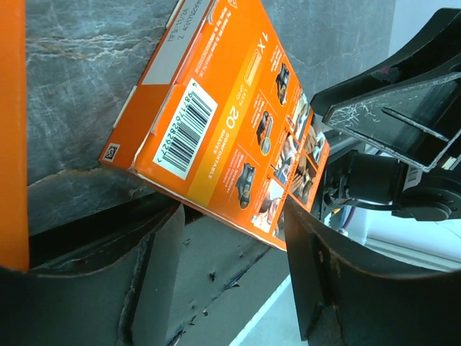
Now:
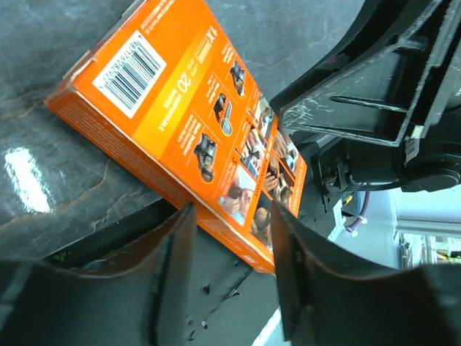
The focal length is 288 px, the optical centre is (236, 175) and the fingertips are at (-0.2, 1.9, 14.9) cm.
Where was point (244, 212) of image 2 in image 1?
[271, 219]
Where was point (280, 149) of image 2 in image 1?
[310, 144]
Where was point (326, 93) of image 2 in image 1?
[380, 102]
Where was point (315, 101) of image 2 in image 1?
[366, 107]
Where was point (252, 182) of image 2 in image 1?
[281, 189]
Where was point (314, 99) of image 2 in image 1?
[366, 105]
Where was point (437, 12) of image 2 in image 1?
out of view
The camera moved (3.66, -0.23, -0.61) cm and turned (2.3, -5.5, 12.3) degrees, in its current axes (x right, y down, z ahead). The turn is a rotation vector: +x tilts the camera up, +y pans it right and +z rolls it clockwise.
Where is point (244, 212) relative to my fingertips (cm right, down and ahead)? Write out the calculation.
Same point in image 1: (271, 219)
Lens distortion: small
Without the rotation = (271, 219) rotated by (-2.3, 5.5, -12.3) degrees = (310, 220)
Disparity in x = 310 − 244 = 66 px
Pixels from centre = 310 − 236 = 74 px
Depth = (focal length × move right − pixels from centre × move ahead) ÷ disparity = (288 × 3.66 − 74 × (-0.61)) ÷ 66 = (1054.08 − (-45.14)) ÷ 66 = 1099.22 ÷ 66 = 16.7 cm
Right of the camera = (x − centre x) × depth ÷ focal length = (244 − 236) × 16.7 ÷ 288 = 0.5 cm
Down from the camera = (y − centre y) × depth ÷ focal length = (212 − 175) × 16.7 ÷ 288 = 2.1 cm
From the fingertips = (right, down, depth) − fingertips = (0.5, 2.1, 16.7) − (-0.2, 1.9, 14.9) = (0.7, 0.2, 1.8) cm
Between the fingers? maybe
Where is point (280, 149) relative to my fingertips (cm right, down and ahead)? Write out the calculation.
Same point in image 1: (310, 144)
Lens distortion: small
Without the rotation = (310, 144) rotated by (-2.3, 5.5, -12.3) degrees = (332, 136)
Disparity in x = 332 − 280 = 52 px
Pixels from centre = 332 − 236 = 96 px
Depth = (focal length × move right − pixels from centre × move ahead) ÷ disparity = (288 × 3.66 − 96 × (-0.61)) ÷ 52 = (1054.08 − (-58.56)) ÷ 52 = 1112.64 ÷ 52 = 21.4 cm
Right of the camera = (x − centre x) × depth ÷ focal length = (280 − 236) × 21.4 ÷ 288 = 3.3 cm
Down from the camera = (y − centre y) × depth ÷ focal length = (149 − 175) × 21.4 ÷ 288 = -1.9 cm
From the fingertips = (right, down, depth) − fingertips = (3.3, -1.9, 21.4) − (-0.2, 1.9, 14.9) = (3.5, -3.8, 6.5) cm
Between the fingers? no
